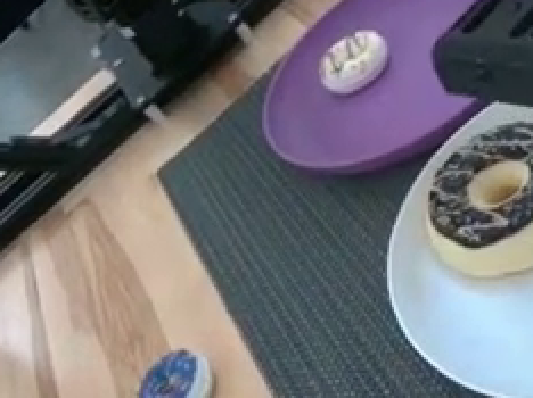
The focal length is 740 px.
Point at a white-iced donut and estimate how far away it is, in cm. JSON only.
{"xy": [354, 60], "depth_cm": 49.9}
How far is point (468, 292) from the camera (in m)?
0.356
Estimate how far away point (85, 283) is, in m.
0.572
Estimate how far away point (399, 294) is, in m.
0.360
